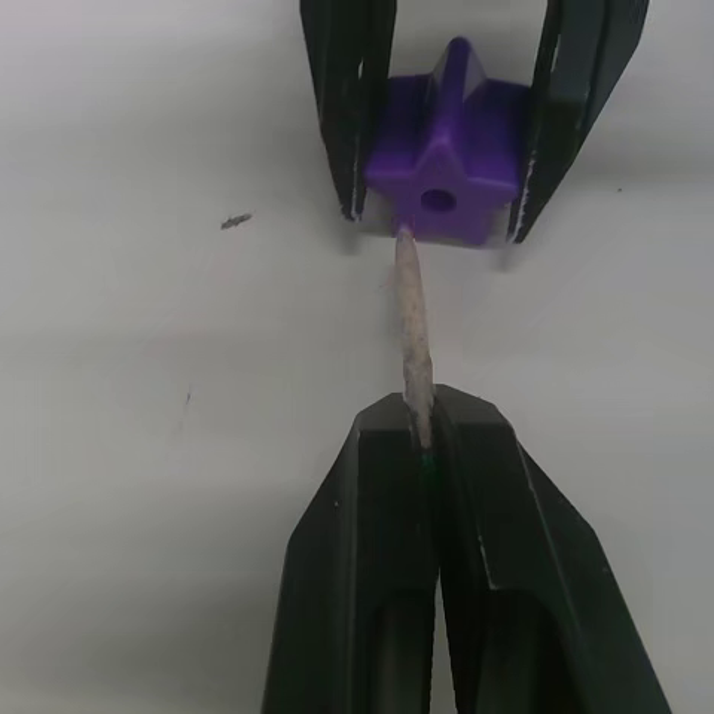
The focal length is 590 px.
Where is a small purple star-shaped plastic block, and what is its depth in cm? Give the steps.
Location: (445, 156)
Edges: (427, 236), (474, 55)
Size in pixels = sqrt((474 - 427)^2 + (236 - 55)^2) = 187 px
True size: about 3.7 cm
Depth = focal length * true size / size in pixels = 590 * 3.7 / 187 = 11.7 cm
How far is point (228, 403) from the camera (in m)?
0.118
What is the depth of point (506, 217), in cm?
13.5
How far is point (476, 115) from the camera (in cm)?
11.6
